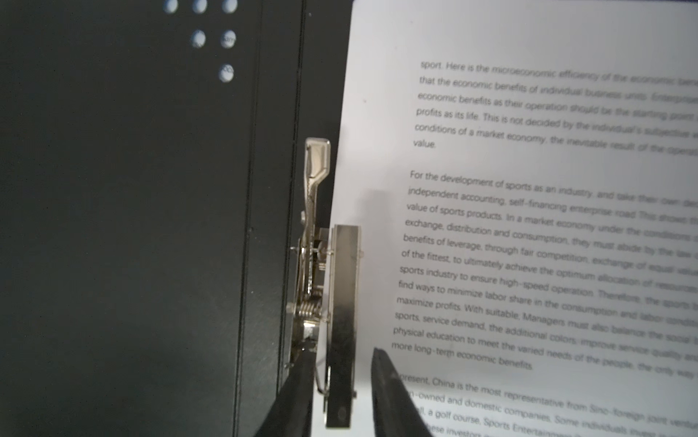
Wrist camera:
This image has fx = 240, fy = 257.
Operator: Work out which of the metal clip at pixel 342,295 and the surface at 262,42 is closer to the camera.
Options: the metal clip at pixel 342,295 | the surface at 262,42
Robot: the metal clip at pixel 342,295
Operator: If I'm looking through this camera, how far away is the surface at 71,416?
Options: 187 millimetres | 282 millimetres | 427 millimetres | 123 millimetres
Robot: 123 millimetres
Operator: depth of the surface at 315,138
Options: 111 millimetres | 70 millimetres
Robot: 111 millimetres
Operator: At what distance from the camera does the surface at 223,196 appear?
Options: 60 millimetres | 117 millimetres
Robot: 117 millimetres
Operator: In this image, is the surface at 456,374 over 66 millimetres away from the camera?
Options: No | Yes
Robot: Yes
Operator: What's the distance to the surface at 526,258 from the camera position?
Options: 68 millimetres | 106 millimetres
Robot: 106 millimetres
